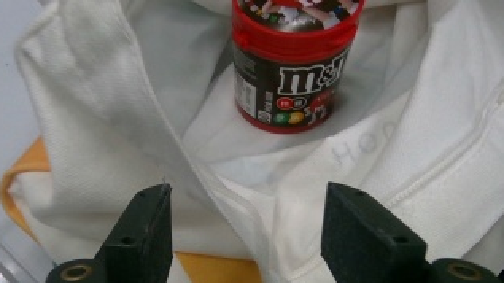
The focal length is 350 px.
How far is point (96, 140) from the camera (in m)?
0.12
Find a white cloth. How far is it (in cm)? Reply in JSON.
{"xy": [431, 139], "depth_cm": 13.3}
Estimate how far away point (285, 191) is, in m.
0.16
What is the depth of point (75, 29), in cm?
10.4
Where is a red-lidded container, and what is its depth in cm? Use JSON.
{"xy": [293, 35], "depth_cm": 15.4}
